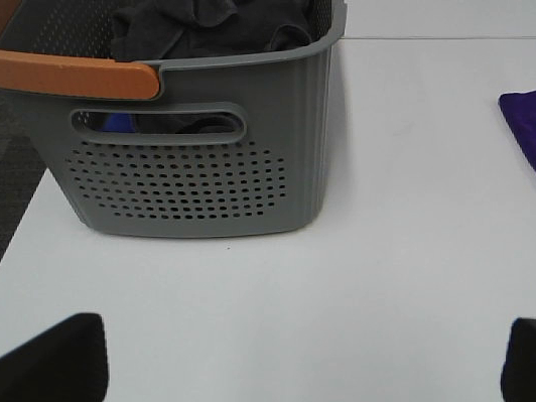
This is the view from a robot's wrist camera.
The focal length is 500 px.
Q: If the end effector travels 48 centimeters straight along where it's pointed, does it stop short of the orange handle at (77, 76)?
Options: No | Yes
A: No
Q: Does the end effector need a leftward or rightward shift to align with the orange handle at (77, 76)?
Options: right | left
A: left
